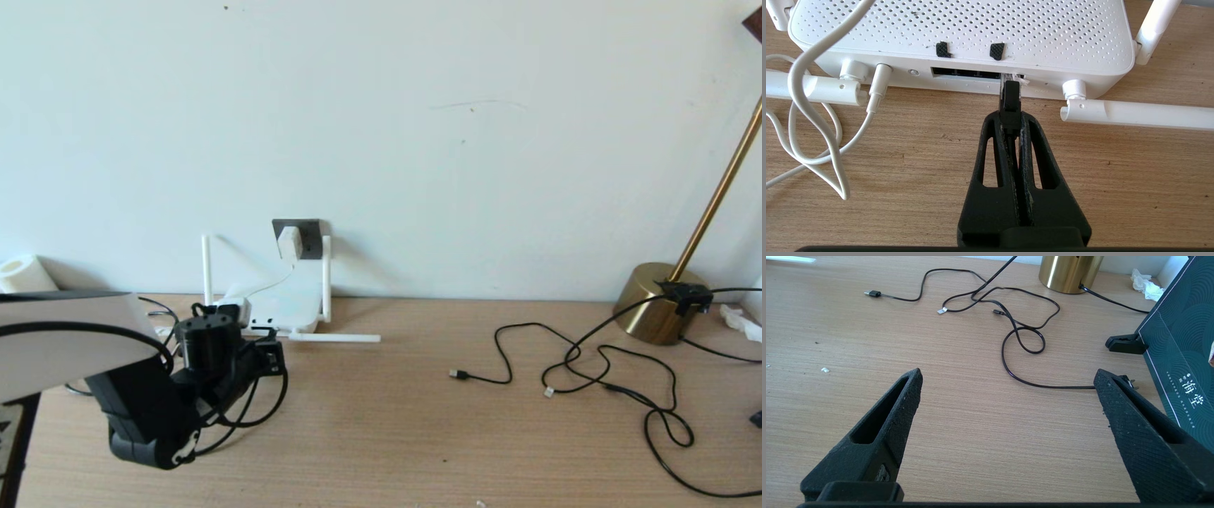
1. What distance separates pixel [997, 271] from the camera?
47.8 cm
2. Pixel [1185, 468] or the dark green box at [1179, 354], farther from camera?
The dark green box at [1179, 354]
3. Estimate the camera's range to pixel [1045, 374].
34.4 cm
